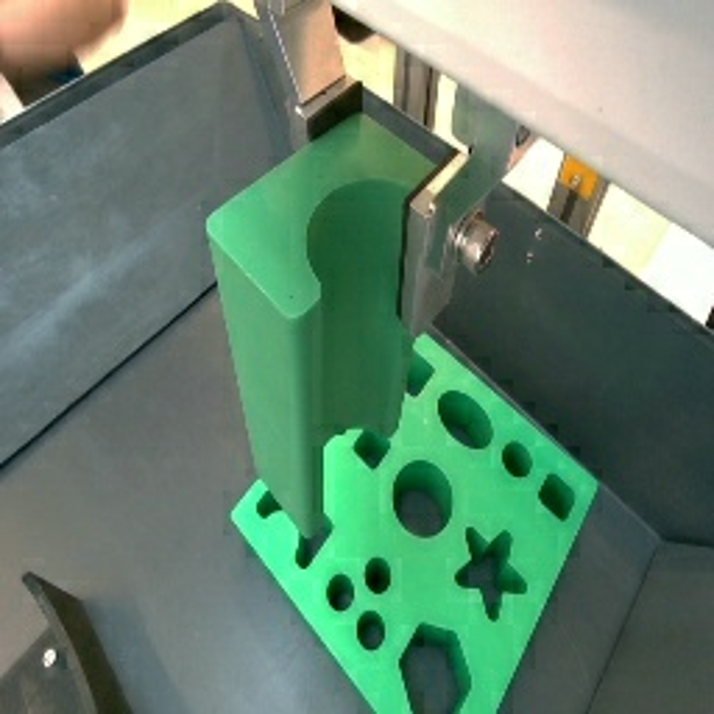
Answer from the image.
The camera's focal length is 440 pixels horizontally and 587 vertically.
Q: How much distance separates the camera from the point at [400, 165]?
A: The point at [400, 165] sits about 12.3 cm away.
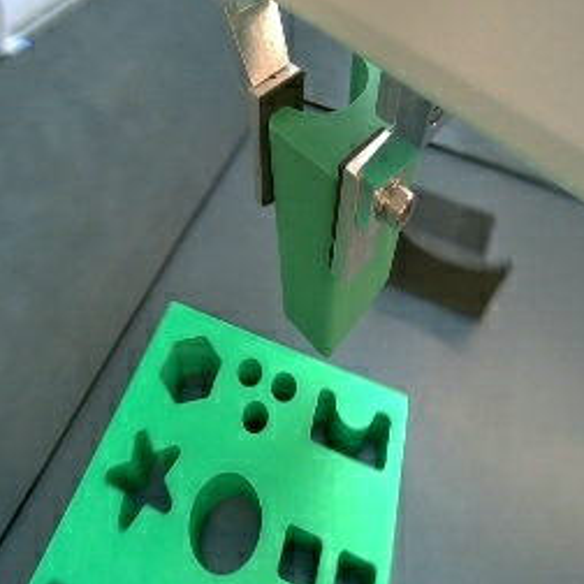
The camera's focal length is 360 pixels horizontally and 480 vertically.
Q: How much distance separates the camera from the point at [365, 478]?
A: The point at [365, 478] sits about 27.9 cm away.
